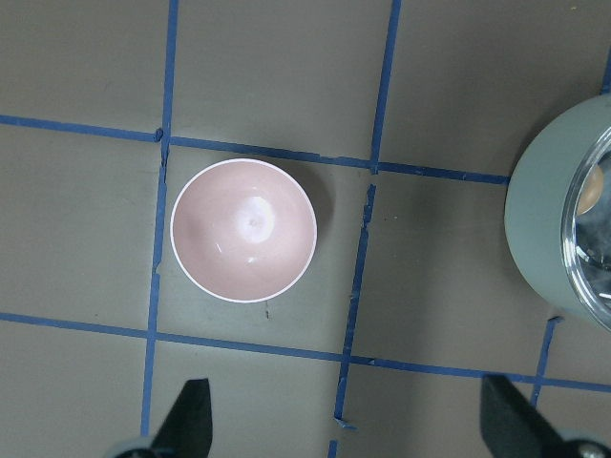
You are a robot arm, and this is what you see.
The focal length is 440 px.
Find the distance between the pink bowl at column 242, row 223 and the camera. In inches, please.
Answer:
approx. 19.8 inches
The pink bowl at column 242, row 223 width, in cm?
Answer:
approx. 14.6 centimetres
